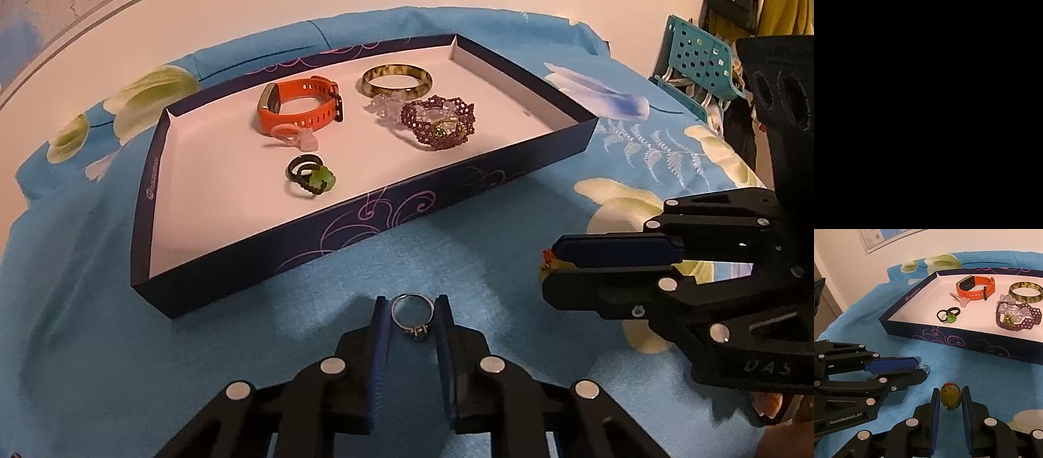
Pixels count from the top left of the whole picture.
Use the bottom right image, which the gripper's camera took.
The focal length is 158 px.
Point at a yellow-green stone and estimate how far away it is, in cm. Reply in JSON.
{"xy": [950, 399], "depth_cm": 12.2}
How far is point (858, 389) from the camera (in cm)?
10.6
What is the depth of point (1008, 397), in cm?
13.0
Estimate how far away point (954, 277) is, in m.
0.315
